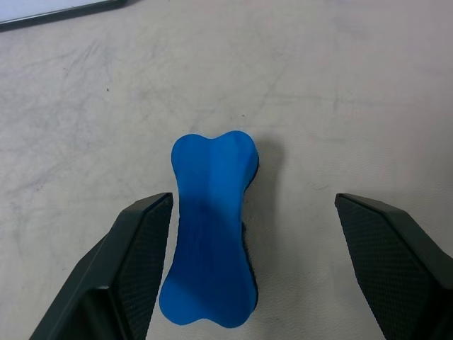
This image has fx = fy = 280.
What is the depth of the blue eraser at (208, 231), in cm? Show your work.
Actual size ≈ 6.5 cm
Opposite edges: (208, 319), (209, 139)
Size in the image = √((209 - 208)² + (319 - 139)²) = 180 px
Depth = focal length · actual size / size in the image = 280 · 6.5 / 180 = 10.1 cm
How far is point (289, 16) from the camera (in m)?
0.146
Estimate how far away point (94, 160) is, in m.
0.135
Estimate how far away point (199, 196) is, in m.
0.105
